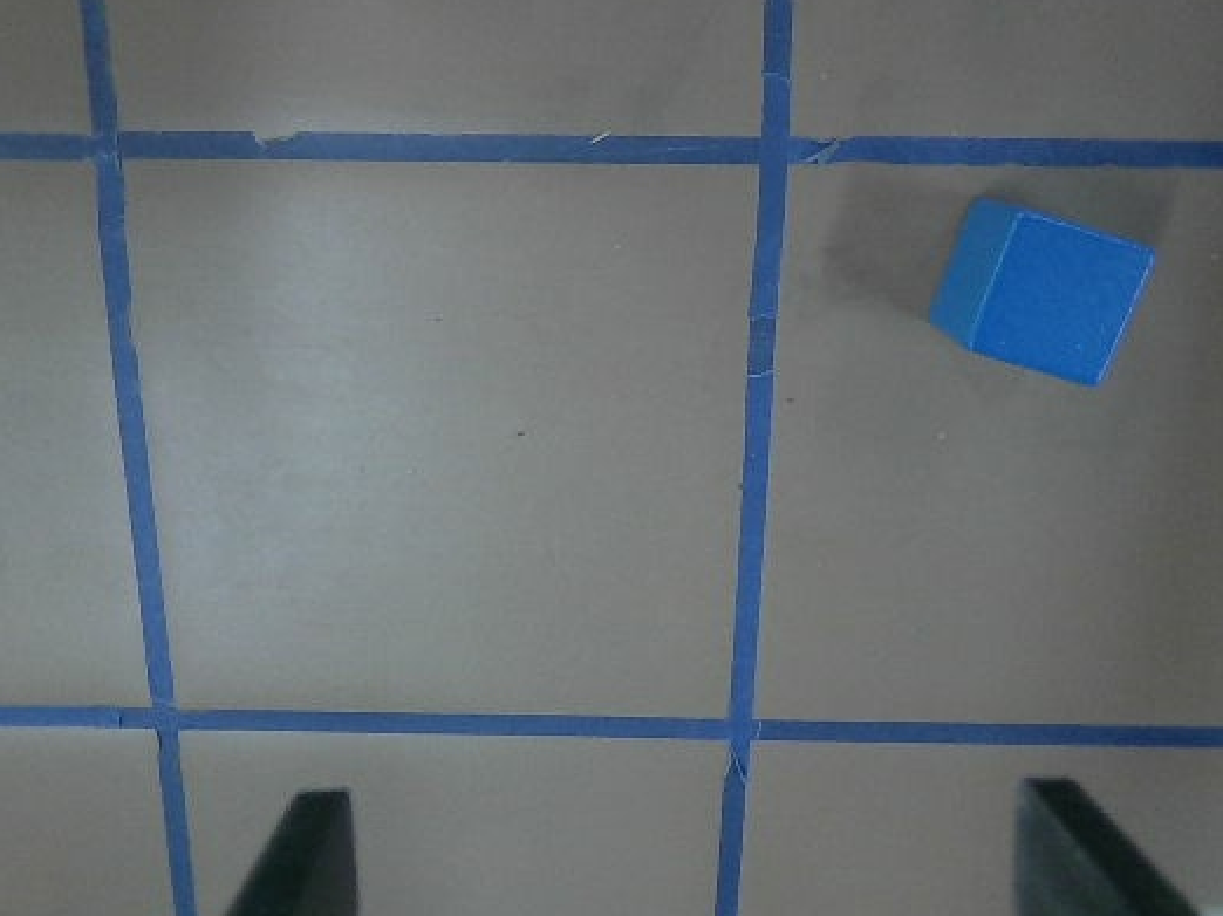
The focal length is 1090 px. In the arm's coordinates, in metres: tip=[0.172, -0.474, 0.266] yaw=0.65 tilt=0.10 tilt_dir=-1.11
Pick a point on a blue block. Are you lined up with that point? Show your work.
Blue block: pixel (1039, 294)
Where the gripper would land: (642, 420)
Error right in the picture ~ 0.130 m
Error up in the picture ~ 0.052 m
Picture right, in the arm's axes = (cos(yaw), sin(yaw)) = (cos(0.65), sin(0.65)) = (0.796, 0.605)
Picture up, in the arm's axes = (-sin(yaw), cos(yaw)) = (-0.605, 0.796)
Move = error right * picture right + error up * picture up = 0.130 * (0.796, 0.605) + 0.052 * (-0.605, 0.796) = (0.072, 0.120) m
Target = tip + move = (0.172, -0.474) + (0.072, 0.120) = (0.244, -0.354) m
Distance to move = sqrt(0.072**2 + 0.120**2) = 0.140 m
Lined up (within 0.02 m)? 0.140 >= 0.02, so no
